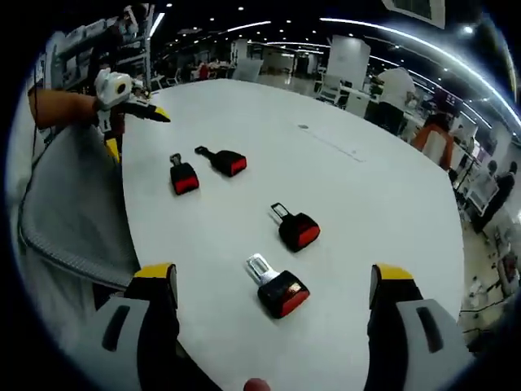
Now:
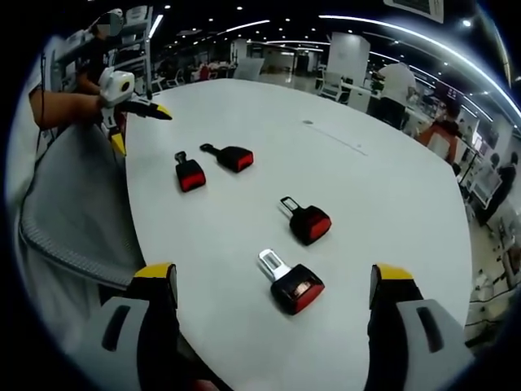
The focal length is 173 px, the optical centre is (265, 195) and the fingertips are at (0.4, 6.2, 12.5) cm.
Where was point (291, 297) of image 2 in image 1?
[277, 302]
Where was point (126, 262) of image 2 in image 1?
[121, 263]
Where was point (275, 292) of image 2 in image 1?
[262, 296]
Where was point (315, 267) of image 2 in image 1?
[301, 274]
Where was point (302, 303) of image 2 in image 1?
[287, 308]
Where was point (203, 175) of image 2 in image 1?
[196, 178]
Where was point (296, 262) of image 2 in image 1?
[283, 268]
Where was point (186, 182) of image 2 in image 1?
[180, 185]
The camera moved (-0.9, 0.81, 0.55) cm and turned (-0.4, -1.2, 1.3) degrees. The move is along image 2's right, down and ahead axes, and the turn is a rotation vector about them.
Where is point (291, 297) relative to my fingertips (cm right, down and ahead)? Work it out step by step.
Match in image 1: (277, 302)
Lens distortion: too large to triangulate
Depth ≈ 16.8 cm
Right of the camera ≈ 2.9 cm
Down from the camera ≈ 11.4 cm
Offset = (right, down, depth) - fingertips = (2.9, 11.4, 16.8) - (0.4, 6.2, 12.5) = (2.5, 5.2, 4.3) cm
Between the fingers? no
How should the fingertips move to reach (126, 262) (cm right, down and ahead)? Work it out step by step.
Match in image 1: (121, 263)
Lens distortion: too large to triangulate
Depth ≈ 17.9 cm
Right of the camera ≈ -20.6 cm
Down from the camera ≈ 10.0 cm
Offset = (right, down, depth) - fingertips = (-20.6, 10.0, 17.9) - (0.4, 6.2, 12.5) = (-21.0, 3.8, 5.4) cm
Between the fingers? no
